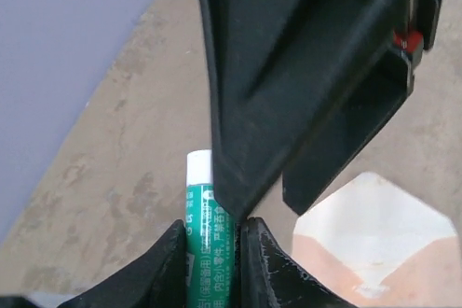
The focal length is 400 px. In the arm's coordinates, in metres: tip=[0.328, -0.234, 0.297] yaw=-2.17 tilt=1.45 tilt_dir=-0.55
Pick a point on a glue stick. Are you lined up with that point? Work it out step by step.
Glue stick: pixel (212, 270)
Spot straight below the gripper: (221, 225)
Gap right in the image ≈ 0.004 m
Gap up in the image ≈ -0.022 m
Image right, in the arm's axes = (cos(yaw), sin(yaw)) = (cos(-2.17), sin(-2.17)) = (-0.564, -0.826)
Image up, in the arm's axes = (-sin(yaw), cos(yaw)) = (0.826, -0.564)
Move = gap right × image right + gap up × image up = 0.004 × (-0.564, -0.826) + (-0.022) × (0.826, -0.564) = (-0.020, 0.009) m
Goal = tip + move = (0.328, -0.234) + (-0.020, 0.009) = (0.308, -0.225) m
Length of the move = √((-0.020)² + 0.009²) = 0.022 m
Lined up (within 0.02 m)? 0.022 ≥ 0.02, so no
